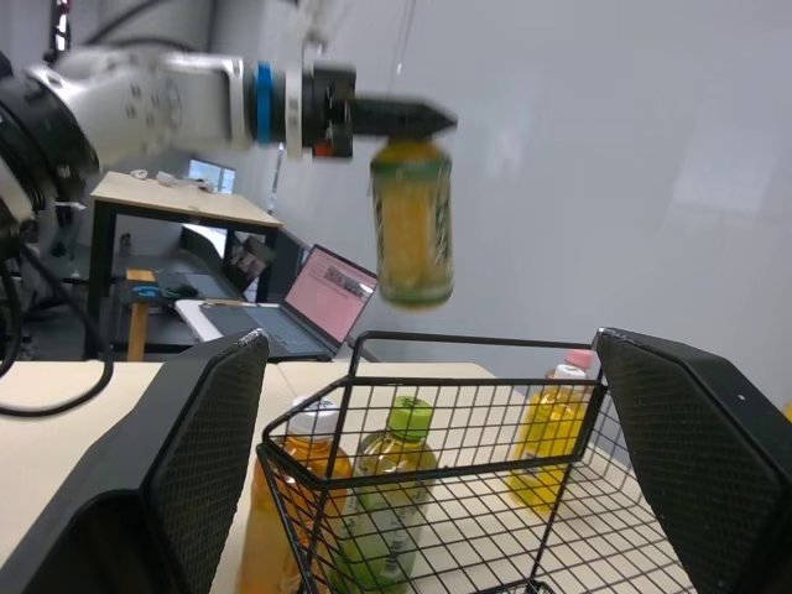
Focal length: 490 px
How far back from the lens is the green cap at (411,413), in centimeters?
31.0 cm
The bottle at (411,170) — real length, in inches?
4.4 in
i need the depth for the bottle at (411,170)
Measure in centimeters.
30.9 cm
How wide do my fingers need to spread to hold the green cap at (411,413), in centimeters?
2.8 cm
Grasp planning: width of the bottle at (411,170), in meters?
0.052 m
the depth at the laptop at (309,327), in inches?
43.5 in
